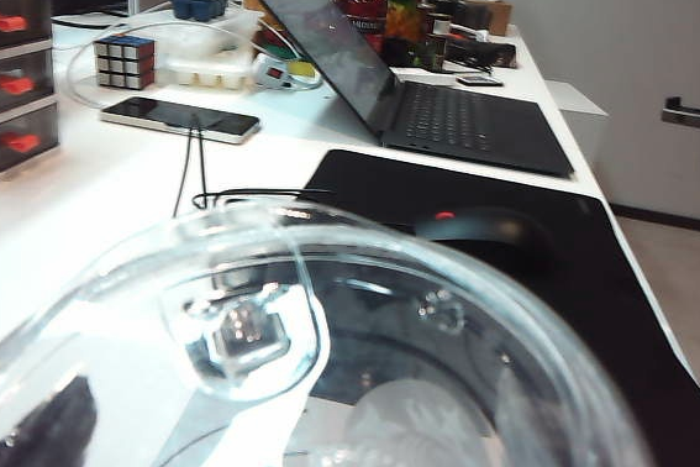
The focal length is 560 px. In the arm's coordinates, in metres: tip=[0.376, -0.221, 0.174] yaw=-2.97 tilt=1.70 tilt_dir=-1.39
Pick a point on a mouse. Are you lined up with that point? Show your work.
Mouse: pixel (485, 236)
Going straight down, the gripper lands: below the image
Error right in the image ≈ 0.116 m
Error up in the image ≈ 0.302 m
Image right, in the arm's axes = (cos(yaw), sin(yaw)) = (cos(-2.97), sin(-2.97)) = (-0.985, -0.171)
Image up, in the arm's axes = (-sin(yaw), cos(yaw)) = (0.171, -0.985)
Move = error right × image right + error up × image up = 0.116 × (-0.985, -0.171) + 0.302 × (0.171, -0.985) = (-0.063, -0.317) m
Goal = tip + move = (0.376, -0.221) + (-0.063, -0.317) = (0.313, -0.538) m
Length of the move = √((-0.063)² + (-0.317)²) = 0.323 m
Lined up (within 0.02 m)? 0.323 ≥ 0.02, so no
